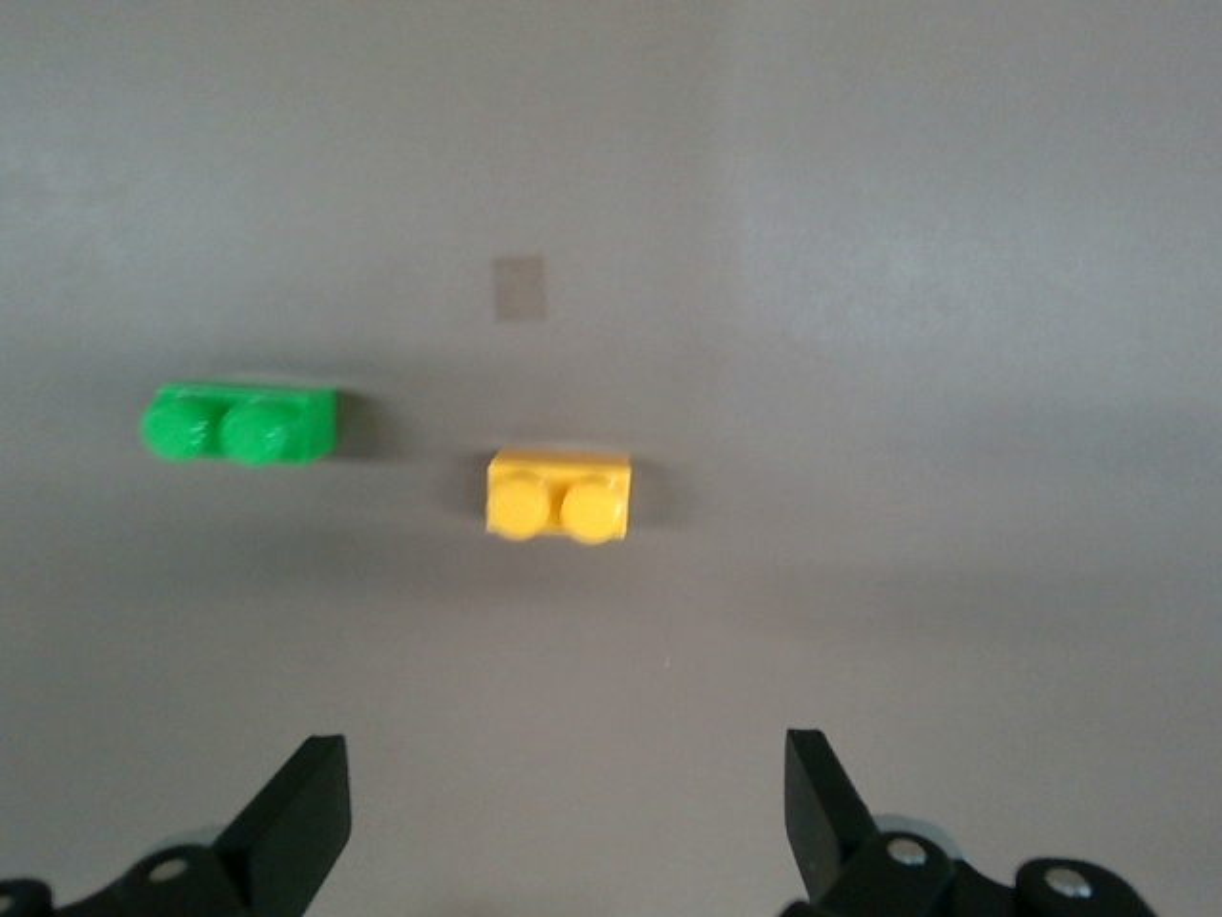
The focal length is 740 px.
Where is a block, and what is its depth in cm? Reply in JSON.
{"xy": [569, 495], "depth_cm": 31.5}
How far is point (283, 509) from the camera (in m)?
0.362
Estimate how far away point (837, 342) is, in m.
0.353
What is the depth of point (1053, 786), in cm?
40.5
